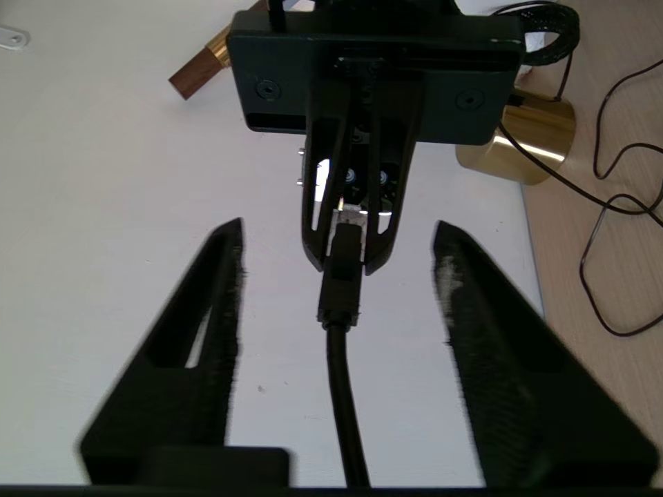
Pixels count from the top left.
Pixel (112, 284) is at a depth of 45.9 cm.
In this image, pixel (83, 197) is behind pixel (365, 65) by roughly 32.7 cm.
Depth comparison of pixel (130, 79) and pixel (101, 247): the farther is pixel (130, 79).
